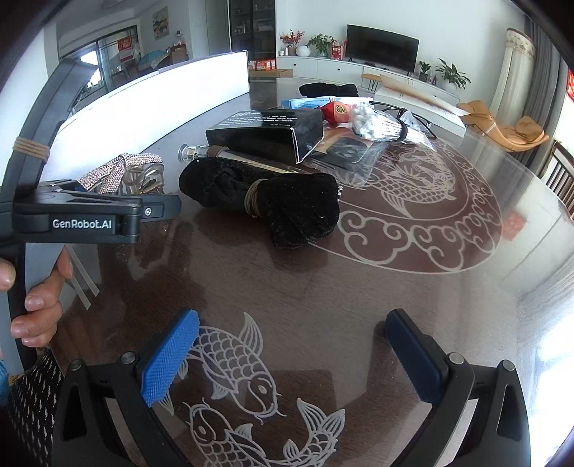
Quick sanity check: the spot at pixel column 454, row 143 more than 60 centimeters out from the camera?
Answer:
Nope
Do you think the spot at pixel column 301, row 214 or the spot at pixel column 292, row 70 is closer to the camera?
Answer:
The spot at pixel column 301, row 214
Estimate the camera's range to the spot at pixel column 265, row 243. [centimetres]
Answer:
14.5 centimeters
